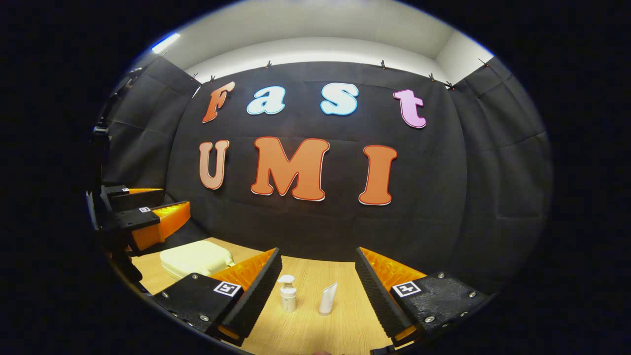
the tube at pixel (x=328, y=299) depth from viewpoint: 32.1 cm
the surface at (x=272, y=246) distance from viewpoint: 76.0 cm
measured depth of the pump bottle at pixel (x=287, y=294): 32.7 cm
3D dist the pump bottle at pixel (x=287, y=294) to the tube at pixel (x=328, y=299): 11.3 cm
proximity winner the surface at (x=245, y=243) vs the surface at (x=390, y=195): the surface at (x=390, y=195)
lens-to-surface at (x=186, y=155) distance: 76.9 cm
